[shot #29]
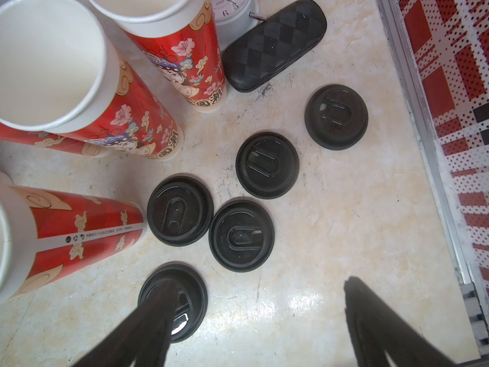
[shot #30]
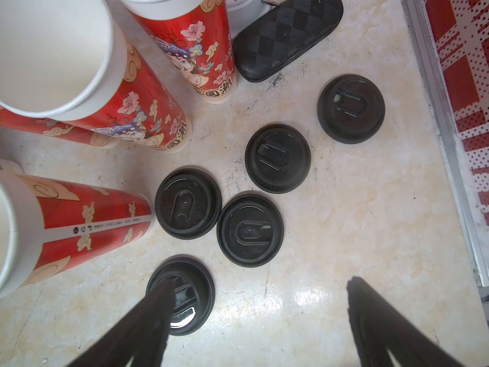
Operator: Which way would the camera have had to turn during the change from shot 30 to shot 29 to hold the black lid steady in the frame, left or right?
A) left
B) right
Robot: A) left
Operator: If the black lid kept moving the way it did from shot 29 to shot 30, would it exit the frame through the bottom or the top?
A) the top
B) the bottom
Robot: A) the top
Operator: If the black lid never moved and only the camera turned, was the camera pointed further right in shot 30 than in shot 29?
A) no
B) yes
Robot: A) no
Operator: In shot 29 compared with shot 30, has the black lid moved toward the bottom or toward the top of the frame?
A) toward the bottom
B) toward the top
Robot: A) toward the bottom
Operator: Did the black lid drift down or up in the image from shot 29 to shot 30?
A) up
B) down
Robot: A) up
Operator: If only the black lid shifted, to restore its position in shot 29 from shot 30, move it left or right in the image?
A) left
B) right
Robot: A) left
